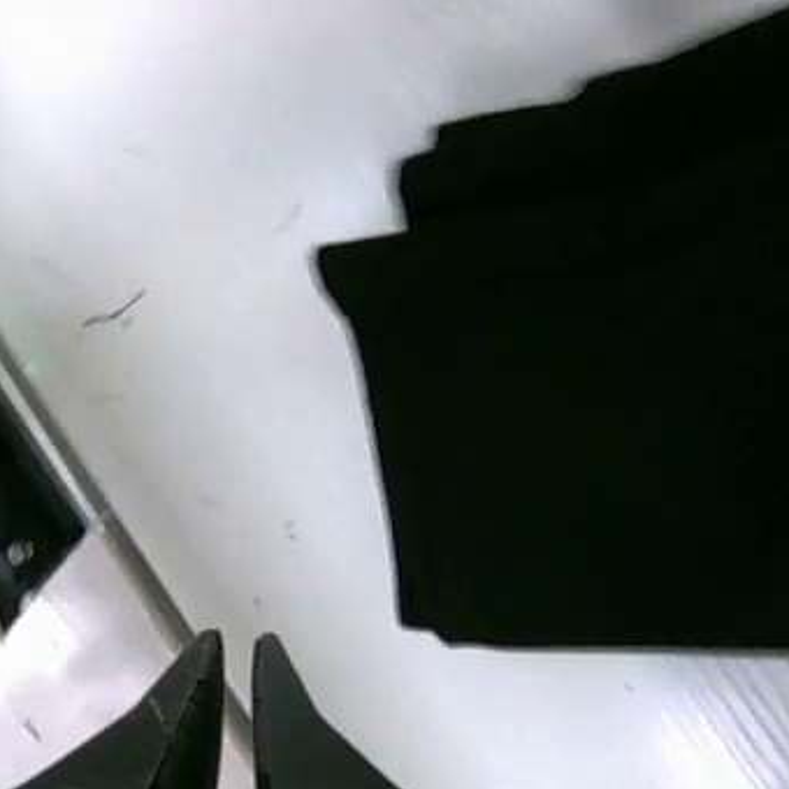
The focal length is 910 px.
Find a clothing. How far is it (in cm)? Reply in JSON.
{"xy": [674, 328], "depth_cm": 24.3}
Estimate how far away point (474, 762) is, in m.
0.345
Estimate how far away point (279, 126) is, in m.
0.316
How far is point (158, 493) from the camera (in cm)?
40.9
